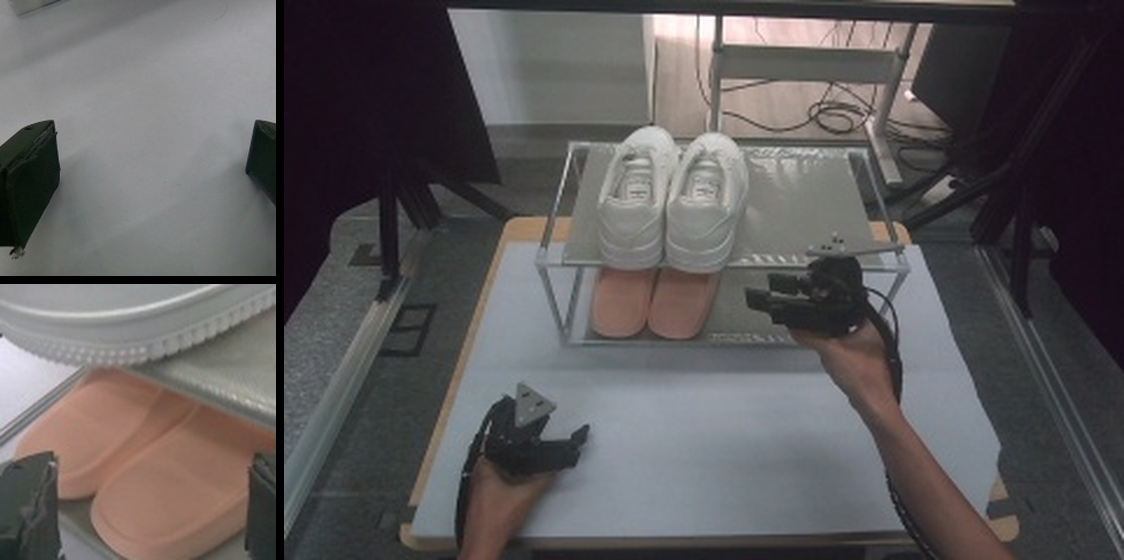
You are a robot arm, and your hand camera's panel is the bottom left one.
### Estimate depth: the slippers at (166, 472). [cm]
~33.1 cm.

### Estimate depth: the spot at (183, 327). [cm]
~15.2 cm.

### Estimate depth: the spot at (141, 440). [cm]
~37.1 cm.

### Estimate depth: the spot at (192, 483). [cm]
~32.2 cm.

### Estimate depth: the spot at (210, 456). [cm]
~33.7 cm.

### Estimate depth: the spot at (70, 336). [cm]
~15.0 cm.

